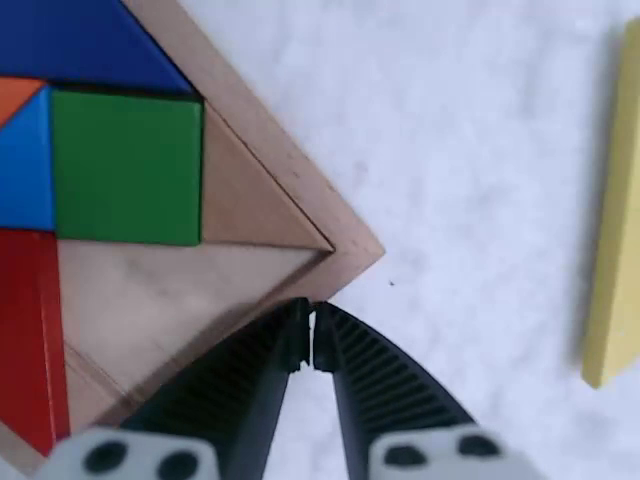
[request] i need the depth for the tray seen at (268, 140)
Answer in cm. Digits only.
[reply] 11.7
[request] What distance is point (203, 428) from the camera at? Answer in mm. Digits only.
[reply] 83
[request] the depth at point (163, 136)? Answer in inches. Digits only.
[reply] 4.5
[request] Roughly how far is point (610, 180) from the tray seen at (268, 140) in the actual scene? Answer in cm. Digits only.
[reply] 9.2
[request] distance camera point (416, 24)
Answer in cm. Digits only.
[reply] 11.4
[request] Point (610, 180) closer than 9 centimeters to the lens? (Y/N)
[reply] N
